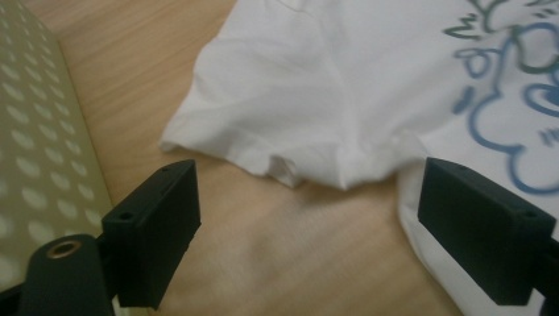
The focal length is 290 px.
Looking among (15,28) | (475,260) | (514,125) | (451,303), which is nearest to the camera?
(475,260)

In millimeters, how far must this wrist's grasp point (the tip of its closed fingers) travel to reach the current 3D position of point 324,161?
42

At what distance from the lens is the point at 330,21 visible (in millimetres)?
190

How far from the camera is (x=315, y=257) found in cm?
13.4

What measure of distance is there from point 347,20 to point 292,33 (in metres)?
0.037

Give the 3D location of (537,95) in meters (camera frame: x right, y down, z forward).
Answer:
(0.136, -0.033, 0.150)

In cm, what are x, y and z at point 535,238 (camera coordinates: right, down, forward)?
(5.6, 1.8, 6.3)

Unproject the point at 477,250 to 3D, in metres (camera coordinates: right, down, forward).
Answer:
(0.051, 0.024, 0.073)

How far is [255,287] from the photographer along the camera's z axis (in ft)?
0.436

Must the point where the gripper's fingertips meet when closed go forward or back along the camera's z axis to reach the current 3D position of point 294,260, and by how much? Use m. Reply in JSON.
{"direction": "forward", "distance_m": 0.022}

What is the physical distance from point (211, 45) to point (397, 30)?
0.122m

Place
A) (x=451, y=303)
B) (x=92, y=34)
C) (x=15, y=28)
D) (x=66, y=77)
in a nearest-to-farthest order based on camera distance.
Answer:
1. (x=451, y=303)
2. (x=15, y=28)
3. (x=66, y=77)
4. (x=92, y=34)

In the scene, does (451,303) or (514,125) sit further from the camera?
(514,125)

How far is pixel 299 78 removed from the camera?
175 millimetres

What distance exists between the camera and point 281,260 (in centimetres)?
13.6

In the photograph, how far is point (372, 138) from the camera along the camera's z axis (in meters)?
0.153

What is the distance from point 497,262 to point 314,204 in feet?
0.276

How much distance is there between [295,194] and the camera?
0.148 meters

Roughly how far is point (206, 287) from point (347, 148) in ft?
0.327

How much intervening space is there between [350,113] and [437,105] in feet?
0.154

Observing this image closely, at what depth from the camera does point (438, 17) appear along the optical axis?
179 millimetres

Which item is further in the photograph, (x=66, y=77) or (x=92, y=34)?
(x=92, y=34)

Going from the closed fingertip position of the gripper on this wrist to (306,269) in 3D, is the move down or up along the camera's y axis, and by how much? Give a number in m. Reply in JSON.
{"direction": "down", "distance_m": 0.044}

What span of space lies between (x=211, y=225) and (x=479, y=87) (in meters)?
0.163

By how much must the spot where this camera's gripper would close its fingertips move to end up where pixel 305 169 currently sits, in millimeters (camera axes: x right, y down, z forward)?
(4, -2, 38)

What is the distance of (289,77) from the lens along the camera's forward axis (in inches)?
6.96
